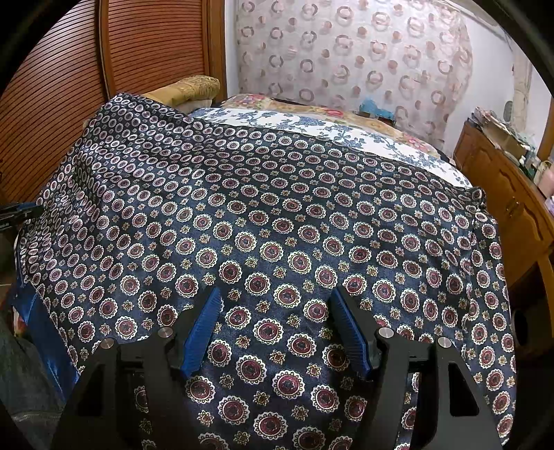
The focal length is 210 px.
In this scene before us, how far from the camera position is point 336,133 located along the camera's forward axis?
30.0 cm

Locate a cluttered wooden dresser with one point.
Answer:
(512, 194)

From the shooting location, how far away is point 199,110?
1.285 ft

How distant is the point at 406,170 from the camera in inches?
7.73

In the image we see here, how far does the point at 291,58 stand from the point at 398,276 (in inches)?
86.40

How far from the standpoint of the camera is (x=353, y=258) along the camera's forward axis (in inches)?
5.44

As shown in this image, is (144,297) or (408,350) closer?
(408,350)

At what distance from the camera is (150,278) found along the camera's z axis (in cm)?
12.8

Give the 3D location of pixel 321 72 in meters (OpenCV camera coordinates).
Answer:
(0.432, -1.527, 1.510)

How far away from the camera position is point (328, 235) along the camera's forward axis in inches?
5.90

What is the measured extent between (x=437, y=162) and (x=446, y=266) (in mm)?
272

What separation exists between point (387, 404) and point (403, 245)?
4.98 inches

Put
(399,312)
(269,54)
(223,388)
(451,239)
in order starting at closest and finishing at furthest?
1. (223,388)
2. (399,312)
3. (451,239)
4. (269,54)

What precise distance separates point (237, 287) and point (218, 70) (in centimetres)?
171.9

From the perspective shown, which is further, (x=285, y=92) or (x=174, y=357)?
(x=285, y=92)

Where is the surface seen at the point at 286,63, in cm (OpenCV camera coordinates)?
(12.1, -166.8, 154.1)

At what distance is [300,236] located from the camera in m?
0.149

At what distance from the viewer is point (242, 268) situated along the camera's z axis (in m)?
0.135
